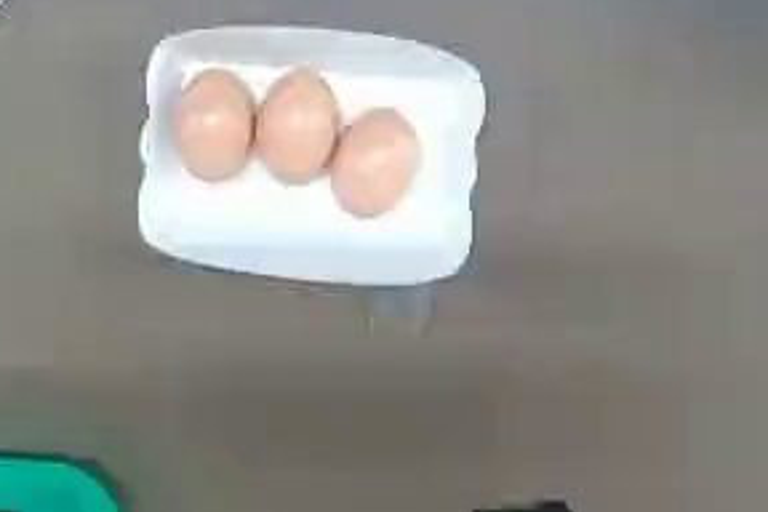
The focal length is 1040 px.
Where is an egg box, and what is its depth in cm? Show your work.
Pixel: (246, 222)
Endpoints: (141, 136), (475, 171)
Span in the image = √((475 - 141)² + (171 - 136)²) = 336 px
True span ≈ 17.7 cm
Distance from the camera = focal length · true span / span in the image = 1040 · 17.7 / 336 = 54.8 cm
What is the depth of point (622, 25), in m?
0.549
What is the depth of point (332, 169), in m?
0.535
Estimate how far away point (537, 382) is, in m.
0.575
